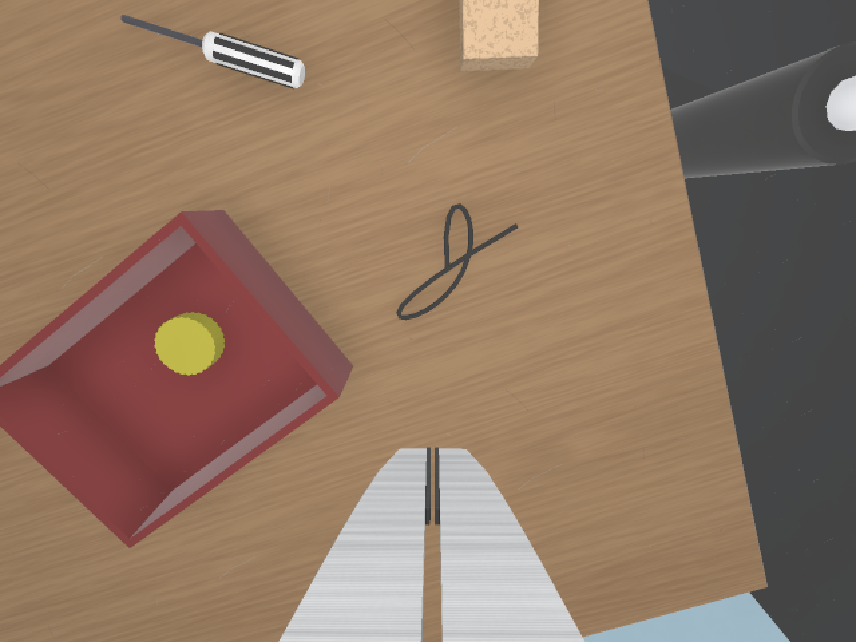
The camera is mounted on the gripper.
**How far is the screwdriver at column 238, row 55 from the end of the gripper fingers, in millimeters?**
360mm.

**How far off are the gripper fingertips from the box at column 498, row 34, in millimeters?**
327mm.

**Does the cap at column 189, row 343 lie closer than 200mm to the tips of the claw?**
No.

